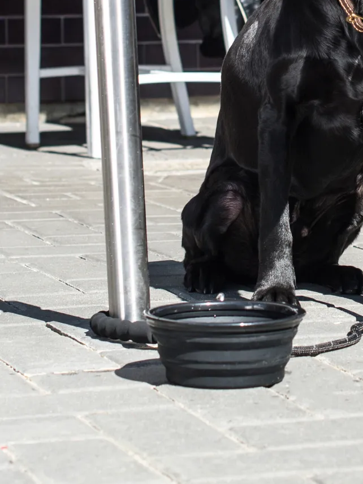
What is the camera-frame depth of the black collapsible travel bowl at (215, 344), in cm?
487.6
